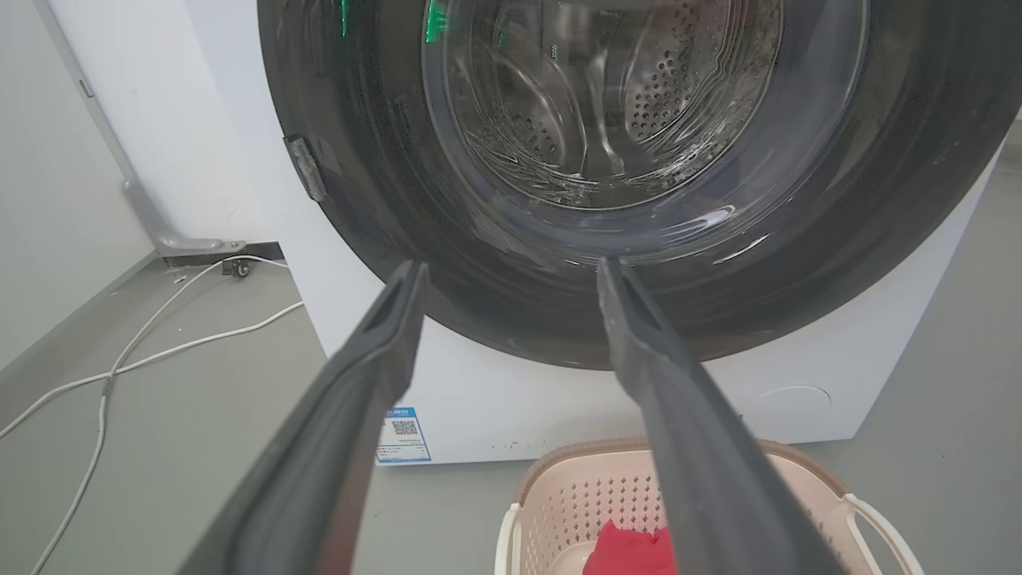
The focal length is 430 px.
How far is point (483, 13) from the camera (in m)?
0.32
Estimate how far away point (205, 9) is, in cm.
28.0
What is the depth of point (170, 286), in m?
1.03
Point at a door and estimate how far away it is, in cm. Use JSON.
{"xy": [844, 248], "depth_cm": 33.3}
